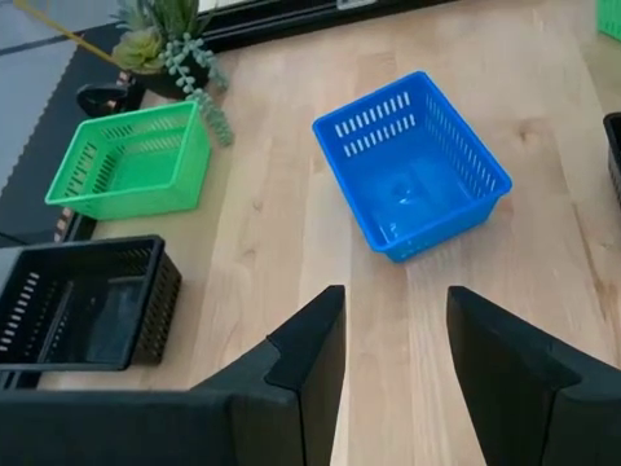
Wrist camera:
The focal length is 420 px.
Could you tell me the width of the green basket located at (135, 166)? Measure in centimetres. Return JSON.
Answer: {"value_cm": 15.3}
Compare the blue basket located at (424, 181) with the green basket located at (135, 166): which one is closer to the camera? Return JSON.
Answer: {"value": "blue basket"}
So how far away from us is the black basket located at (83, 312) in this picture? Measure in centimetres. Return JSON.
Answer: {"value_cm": 40.2}
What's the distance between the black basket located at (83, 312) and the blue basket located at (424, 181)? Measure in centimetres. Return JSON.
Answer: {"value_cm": 35.0}
